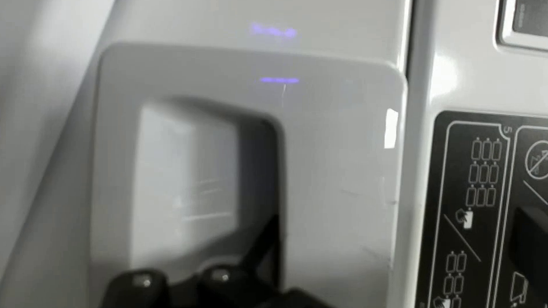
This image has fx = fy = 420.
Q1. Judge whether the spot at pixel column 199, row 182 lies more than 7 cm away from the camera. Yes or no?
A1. yes

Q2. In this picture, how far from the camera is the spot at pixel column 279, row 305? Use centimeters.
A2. 9.1 cm

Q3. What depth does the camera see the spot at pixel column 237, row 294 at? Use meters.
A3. 0.105 m

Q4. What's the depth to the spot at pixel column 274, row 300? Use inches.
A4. 3.7 in

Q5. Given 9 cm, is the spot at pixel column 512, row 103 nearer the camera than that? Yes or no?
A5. no

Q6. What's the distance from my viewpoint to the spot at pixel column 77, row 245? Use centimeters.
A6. 17.2 cm

